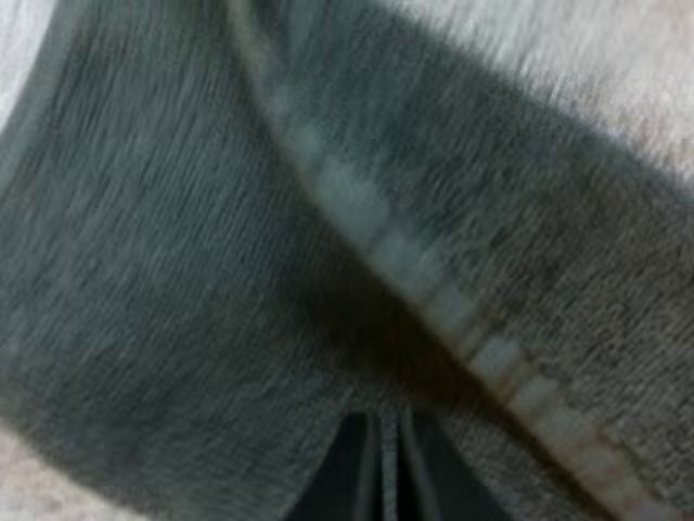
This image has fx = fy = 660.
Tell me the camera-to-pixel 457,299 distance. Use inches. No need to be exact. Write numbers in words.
six inches
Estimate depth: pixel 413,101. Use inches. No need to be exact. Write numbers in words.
six inches
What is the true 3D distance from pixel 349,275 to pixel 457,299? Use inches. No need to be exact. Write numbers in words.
one inch
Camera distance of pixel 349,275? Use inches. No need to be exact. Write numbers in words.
six inches
